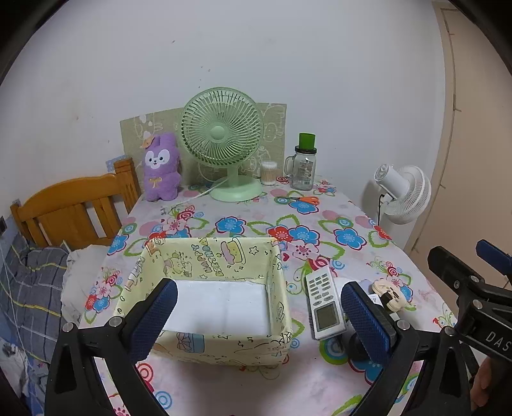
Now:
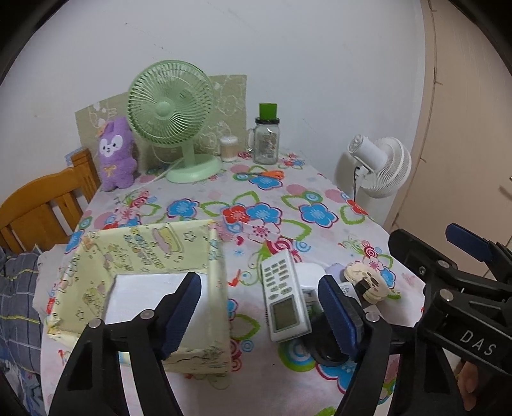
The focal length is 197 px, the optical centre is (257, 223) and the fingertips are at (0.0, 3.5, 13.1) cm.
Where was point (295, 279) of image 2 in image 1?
[335, 289]
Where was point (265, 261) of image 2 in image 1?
[309, 275]
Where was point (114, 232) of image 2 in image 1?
[181, 241]
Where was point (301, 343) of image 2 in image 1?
[337, 341]
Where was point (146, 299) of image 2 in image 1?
[202, 303]
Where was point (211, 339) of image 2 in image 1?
[279, 331]
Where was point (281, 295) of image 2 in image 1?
[324, 302]
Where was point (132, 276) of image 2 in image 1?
[188, 281]
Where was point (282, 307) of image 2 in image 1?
[324, 311]
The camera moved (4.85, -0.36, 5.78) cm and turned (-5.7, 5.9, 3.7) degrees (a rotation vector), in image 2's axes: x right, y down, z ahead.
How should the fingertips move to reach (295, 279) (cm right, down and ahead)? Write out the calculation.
Match in image 1: (335, 289)
Lens distortion: too large to triangulate
Depth ≈ 23.7 cm
Right of the camera ≈ 4.7 cm
Down from the camera ≈ 6.9 cm
From the fingertips = (right, down, depth) - fingertips = (4.7, 6.9, 23.7) - (0.0, 3.5, 13.1) = (4.7, 3.4, 10.6) cm
Is that point where the fingertips would close? no
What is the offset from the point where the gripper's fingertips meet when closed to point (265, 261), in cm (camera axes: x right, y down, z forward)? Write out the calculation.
Match in image 1: (309, 275)
Lens distortion: too large to triangulate
Depth ≈ 28.1 cm
Right of the camera = (x - centre x) × depth / focal length = (265 - 257) × 28.1 / 197 = 1.1 cm
Down from the camera = (y - centre y) × depth / focal length = (261 - 223) × 28.1 / 197 = 5.4 cm
From the fingertips = (right, down, depth) - fingertips = (1.1, 5.4, 28.1) - (0.0, 3.5, 13.1) = (1.1, 1.9, 15.0) cm
Is that point where the fingertips would close? no
